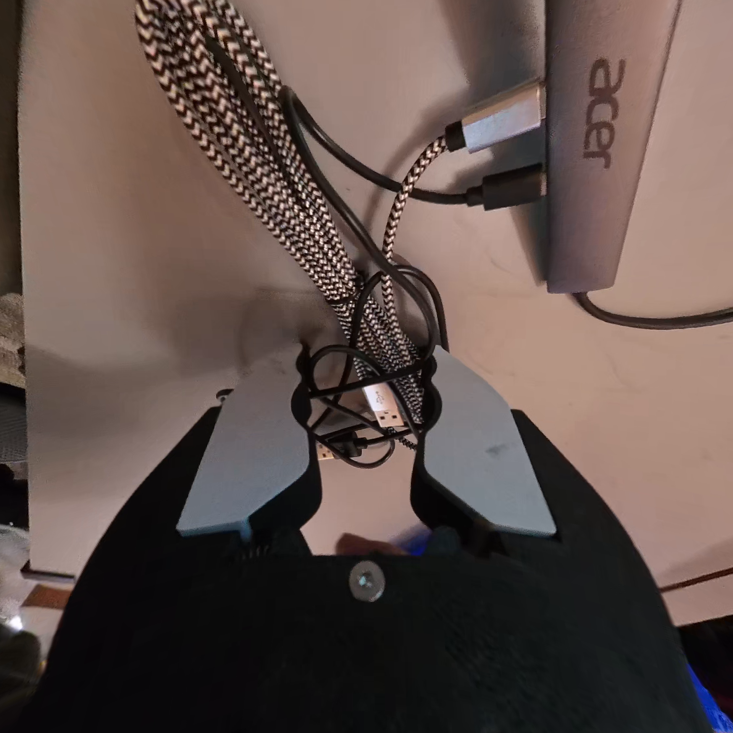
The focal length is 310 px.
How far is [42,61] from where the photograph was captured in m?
0.09

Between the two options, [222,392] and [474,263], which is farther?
[222,392]

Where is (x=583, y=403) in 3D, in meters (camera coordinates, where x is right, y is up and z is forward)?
(0.118, -0.020, 0.167)

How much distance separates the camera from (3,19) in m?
0.08

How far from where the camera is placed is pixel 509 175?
0.09m

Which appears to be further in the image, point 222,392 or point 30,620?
point 30,620

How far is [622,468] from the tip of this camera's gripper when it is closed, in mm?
194

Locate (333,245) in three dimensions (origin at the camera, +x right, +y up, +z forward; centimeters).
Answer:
(-1.1, 4.1, 10.5)

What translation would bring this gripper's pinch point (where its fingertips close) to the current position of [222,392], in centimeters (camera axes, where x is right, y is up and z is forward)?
(-7.5, -2.1, 1.4)

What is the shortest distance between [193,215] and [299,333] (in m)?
0.06

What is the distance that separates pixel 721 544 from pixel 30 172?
51.0cm

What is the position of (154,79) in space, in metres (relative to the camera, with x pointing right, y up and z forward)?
(-0.061, 0.082, 0.088)

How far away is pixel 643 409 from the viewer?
0.17m

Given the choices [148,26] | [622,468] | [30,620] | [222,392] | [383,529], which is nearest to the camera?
[148,26]

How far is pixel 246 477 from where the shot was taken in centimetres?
7.1

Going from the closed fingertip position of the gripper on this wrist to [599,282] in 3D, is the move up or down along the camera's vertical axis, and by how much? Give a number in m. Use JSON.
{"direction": "up", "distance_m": 0.022}

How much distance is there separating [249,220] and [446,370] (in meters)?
0.09

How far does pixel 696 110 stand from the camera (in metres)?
0.09

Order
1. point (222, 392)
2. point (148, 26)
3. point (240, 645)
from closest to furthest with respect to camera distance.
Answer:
point (240, 645), point (148, 26), point (222, 392)

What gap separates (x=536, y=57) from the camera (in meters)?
0.09

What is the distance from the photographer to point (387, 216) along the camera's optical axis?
0.362ft

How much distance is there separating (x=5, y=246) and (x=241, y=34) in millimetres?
122

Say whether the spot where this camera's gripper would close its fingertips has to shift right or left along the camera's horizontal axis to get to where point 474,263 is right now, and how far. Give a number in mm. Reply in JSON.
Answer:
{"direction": "right", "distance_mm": 42}

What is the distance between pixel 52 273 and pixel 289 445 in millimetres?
128

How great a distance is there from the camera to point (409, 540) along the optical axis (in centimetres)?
26.8

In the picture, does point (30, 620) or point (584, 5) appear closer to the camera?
point (584, 5)

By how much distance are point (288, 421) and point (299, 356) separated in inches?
1.39
